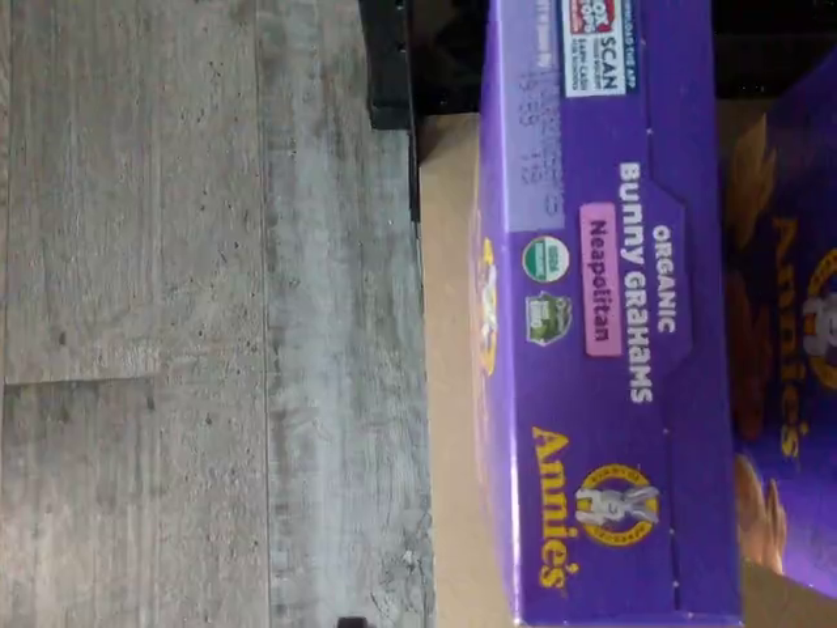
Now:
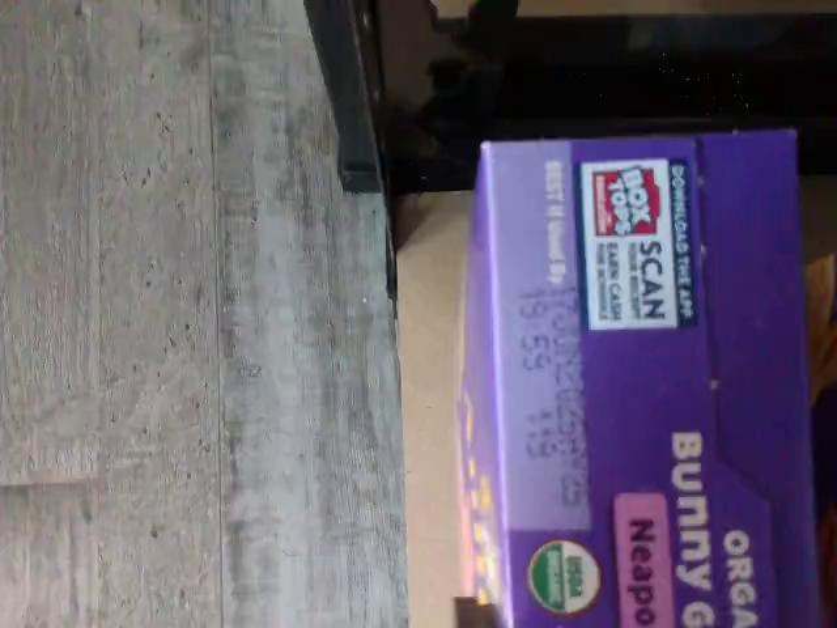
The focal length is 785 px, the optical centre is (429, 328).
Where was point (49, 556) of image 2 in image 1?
[116, 440]
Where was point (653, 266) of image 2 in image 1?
[609, 53]
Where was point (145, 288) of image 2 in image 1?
[200, 211]
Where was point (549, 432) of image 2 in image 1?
[537, 166]
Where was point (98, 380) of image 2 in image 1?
[160, 290]
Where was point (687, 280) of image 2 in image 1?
[632, 62]
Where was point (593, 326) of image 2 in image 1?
[568, 94]
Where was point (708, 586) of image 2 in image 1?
[641, 262]
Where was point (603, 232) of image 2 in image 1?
[576, 31]
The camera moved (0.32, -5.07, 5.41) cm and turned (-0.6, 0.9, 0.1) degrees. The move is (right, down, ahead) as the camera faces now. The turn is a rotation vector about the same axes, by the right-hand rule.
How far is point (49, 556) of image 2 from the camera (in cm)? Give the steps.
Same point in image 1: (116, 440)
Lens distortion: small
With the camera's turn undone = (116, 440) rotated by (0.6, -0.9, -0.1) degrees = (102, 433)
Shift in y = 433 - 556 = -123 px
Pixels from centre = 433 - 328 = 105 px
Depth = (focal length · move down - pixels from centre · move ahead) / shift = (785 · (-5.07) - 105 · 5.41) / (-123) = (-3979.95 - 568.05) / (-123) = -4548 / (-123) = 37.0 cm
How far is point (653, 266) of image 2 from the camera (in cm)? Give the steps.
Same point in image 1: (609, 53)
Lens distortion: small
With the camera's turn undone = (609, 53) rotated by (0.6, -0.9, -0.1) degrees = (596, 44)
Shift in y = 44 - 266 = -222 px
Pixels from centre = 44 - 328 = -284 px
Depth = (focal length · move down - pixels from centre · move ahead) / shift = (785 · (-5.07) - (-284) · 5.41) / (-222) = (-3979.95 - (-1536.44)) / (-222) = -2443.51 / (-222) = 11.0 cm
